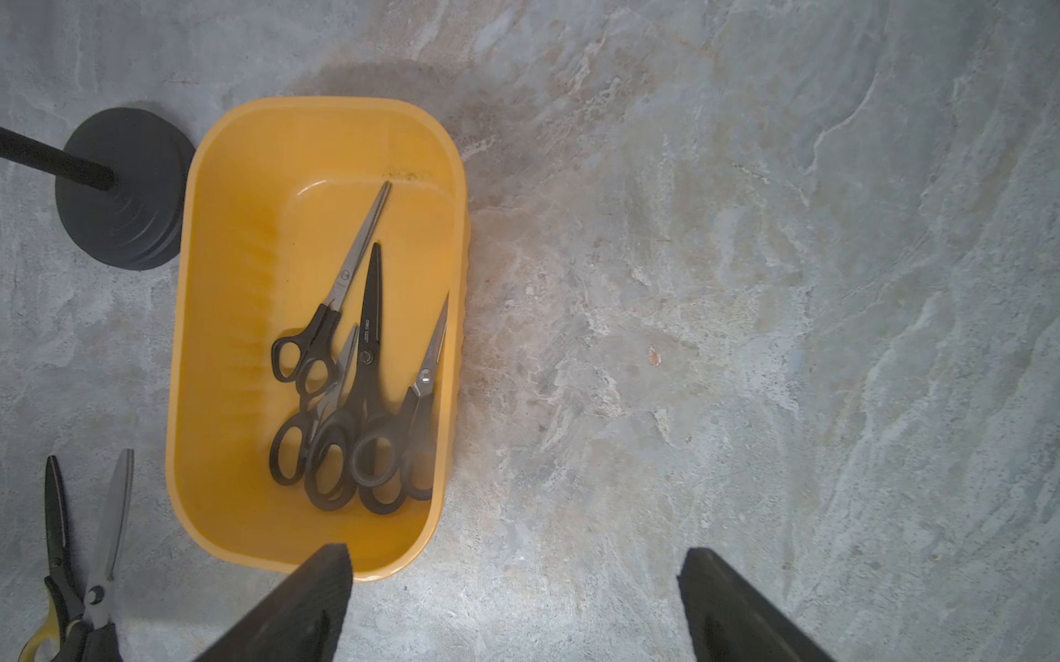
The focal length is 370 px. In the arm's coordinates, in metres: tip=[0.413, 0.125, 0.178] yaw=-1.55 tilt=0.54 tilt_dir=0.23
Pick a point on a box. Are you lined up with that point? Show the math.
Box: pixel (228, 286)
Where the gripper would land: (545, 445)
Offset right in the picture ~ -0.206 m
Offset up in the picture ~ 0.098 m
Picture right, in the arm's axes = (cos(yaw), sin(yaw)) = (cos(-1.55), sin(-1.55)) = (0.021, -1.000)
Picture up, in the arm's axes = (-sin(yaw), cos(yaw)) = (1.000, 0.021)
Move = offset right * picture right + offset up * picture up = -0.206 * (0.021, -1.000) + 0.098 * (1.000, 0.021) = (0.094, 0.208) m
Goal = tip + move = (0.413, 0.125) + (0.094, 0.208) = (0.507, 0.333) m
Distance to move = sqrt(0.094**2 + 0.208**2) = 0.228 m
Lined up (within 0.02 m)? 0.228 >= 0.02, so no
